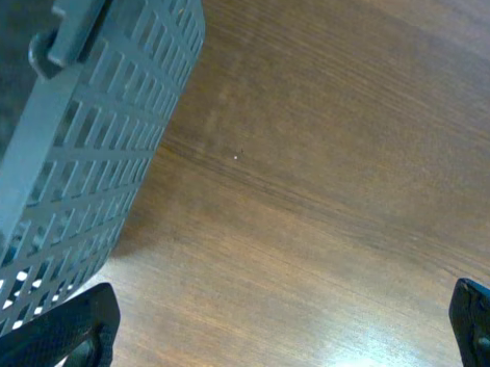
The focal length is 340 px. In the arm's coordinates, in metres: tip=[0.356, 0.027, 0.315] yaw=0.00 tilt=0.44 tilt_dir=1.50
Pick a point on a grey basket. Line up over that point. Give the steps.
Grey basket: pixel (42, 211)
Where the gripper would land: (278, 204)
Error right in the picture ≈ -0.143 m
Error up in the picture ≈ 0.013 m (as if seen from straight overhead; perspective puts the point's pixel below the landing spot)
Picture right, in the arm's axes = (cos(yaw), sin(yaw)) = (cos(0.00), sin(0.00)) = (1.000, 0.000)
Picture up, in the arm's axes = (-sin(yaw), cos(yaw)) = (0.000, 1.000)
Move = error right × picture right + error up × picture up = -0.143 × (1.000, 0.000) + 0.013 × (0.000, 1.000) = (-0.143, 0.013) m
New position = tip + move = (0.356, 0.027) + (-0.143, 0.013) = (0.213, 0.040) m
Length of the move = √((-0.143)² + 0.013²) = 0.144 m
Lined up before moving (within 0.02 m)? 0.144 ≥ 0.02, so no
